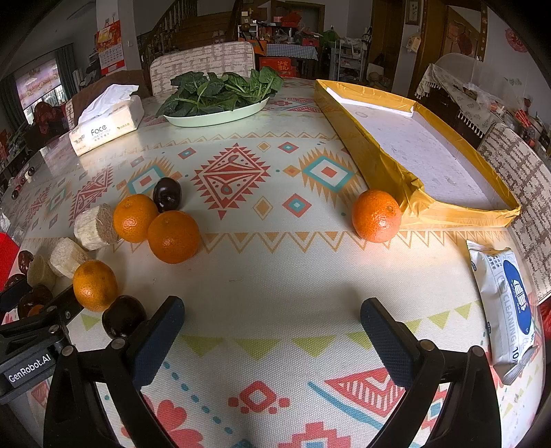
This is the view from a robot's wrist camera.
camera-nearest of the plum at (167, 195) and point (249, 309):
point (249, 309)
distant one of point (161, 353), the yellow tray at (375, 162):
yellow tray at (375, 162)
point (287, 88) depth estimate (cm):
38.6
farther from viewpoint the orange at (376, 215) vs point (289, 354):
orange at (376, 215)
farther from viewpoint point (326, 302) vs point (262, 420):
point (326, 302)
